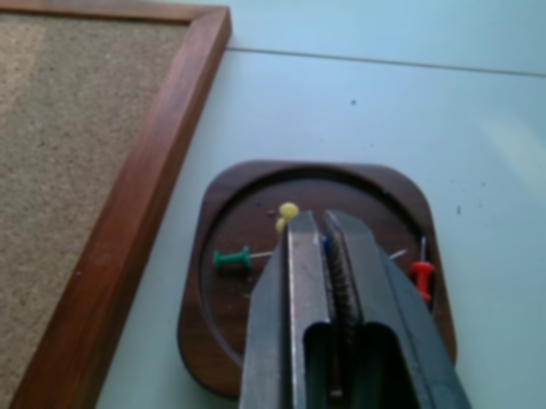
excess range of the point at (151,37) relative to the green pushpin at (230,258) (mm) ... 86
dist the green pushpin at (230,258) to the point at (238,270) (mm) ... 6
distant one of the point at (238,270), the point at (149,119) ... point at (149,119)
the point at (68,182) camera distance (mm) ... 176
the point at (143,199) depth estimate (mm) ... 162
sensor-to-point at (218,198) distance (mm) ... 163
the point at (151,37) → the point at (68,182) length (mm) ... 126
